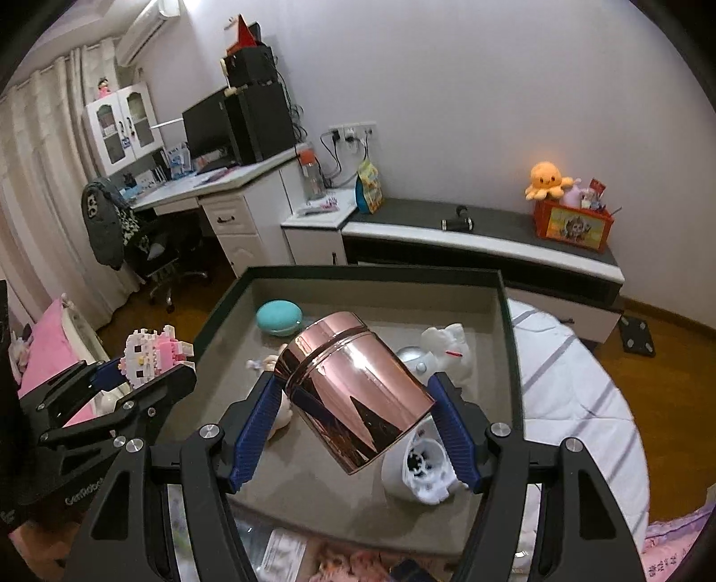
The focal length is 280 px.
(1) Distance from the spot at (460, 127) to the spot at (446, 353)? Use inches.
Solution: 43.9
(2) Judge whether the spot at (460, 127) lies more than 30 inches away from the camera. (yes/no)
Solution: Yes
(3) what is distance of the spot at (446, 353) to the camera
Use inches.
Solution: 7.4
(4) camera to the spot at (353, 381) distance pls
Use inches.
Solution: 3.6
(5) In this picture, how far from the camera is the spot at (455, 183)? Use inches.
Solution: 42.5
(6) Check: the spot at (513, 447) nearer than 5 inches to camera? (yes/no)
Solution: Yes
